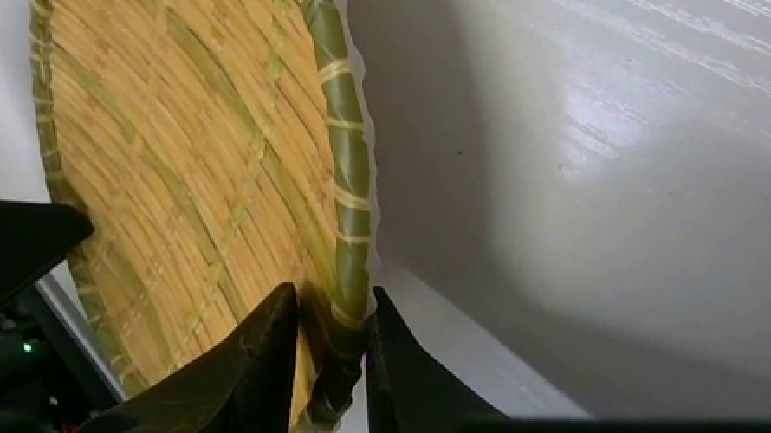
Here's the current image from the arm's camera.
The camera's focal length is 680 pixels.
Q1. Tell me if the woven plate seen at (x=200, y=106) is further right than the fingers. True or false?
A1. false

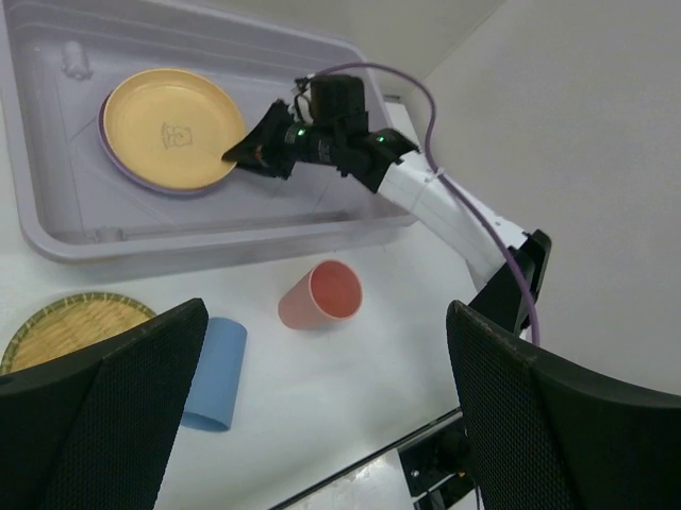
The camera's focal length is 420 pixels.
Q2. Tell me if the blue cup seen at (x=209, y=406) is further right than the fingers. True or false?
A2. false

